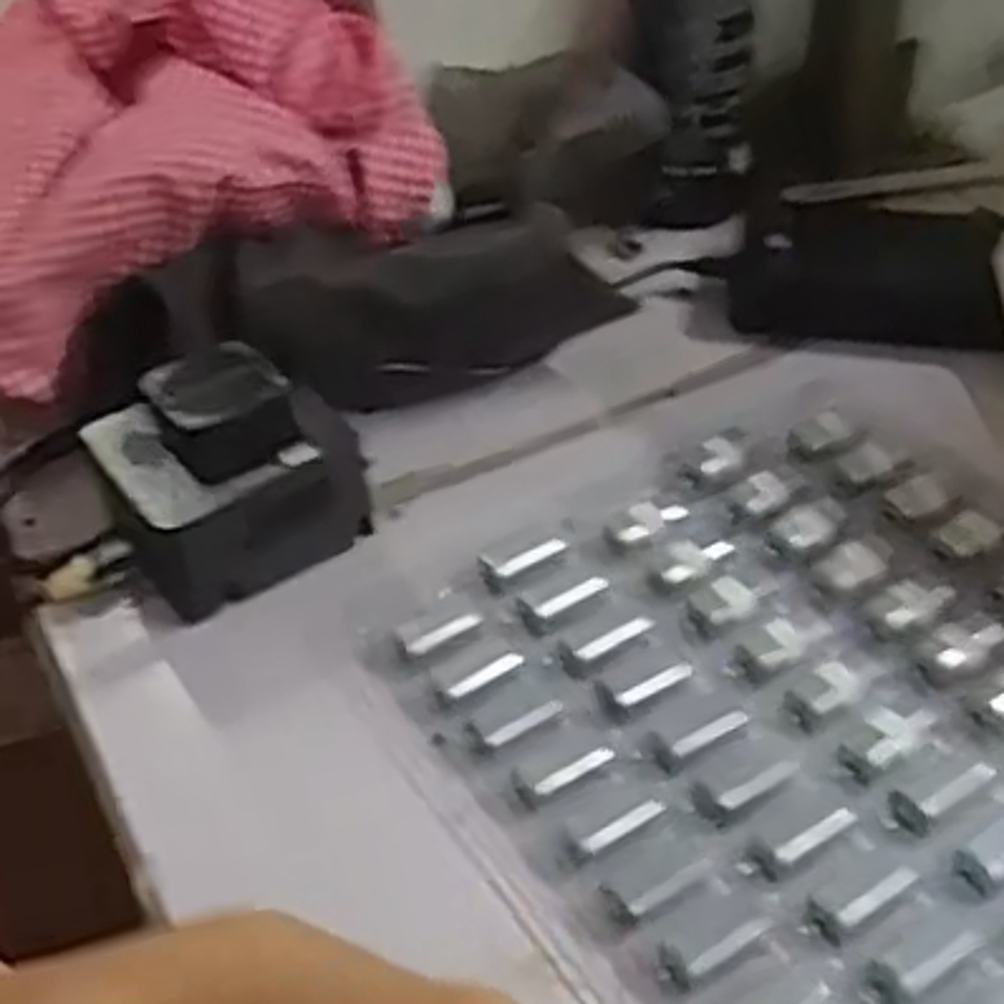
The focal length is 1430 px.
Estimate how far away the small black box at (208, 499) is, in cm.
50.3
